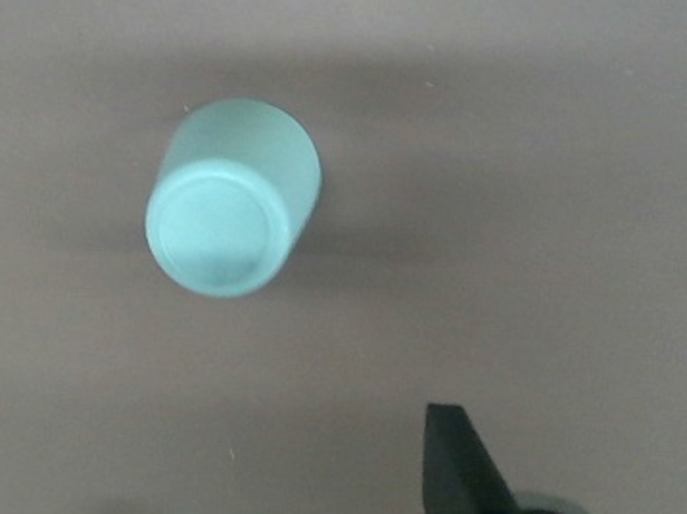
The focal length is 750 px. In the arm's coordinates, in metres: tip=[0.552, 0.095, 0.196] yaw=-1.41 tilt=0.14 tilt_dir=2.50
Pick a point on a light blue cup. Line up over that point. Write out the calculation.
Light blue cup: at (238, 185)
Going straight down, the gripper lands at: (260, 243)
Error right in the picture ≈ -0.007 m
Error up in the picture ≈ 0.022 m
Picture right, in the arm's axes = (cos(yaw), sin(yaw)) = (cos(-1.41), sin(-1.41)) = (0.160, -0.987)
Picture up, in the arm's axes = (-sin(yaw), cos(yaw)) = (0.987, 0.160)
Move = error right · picture right + error up · picture up = -0.007 · (0.160, -0.987) + 0.022 · (0.987, 0.160) = (0.021, 0.010) m
Goal = tip + move = (0.552, 0.095) + (0.021, 0.010) = (0.573, 0.105) m
Length of the move = √(0.021² + 0.010²) = 0.023 m
Already lined up (within 0.02 m)? 0.023 ≥ 0.02, so no
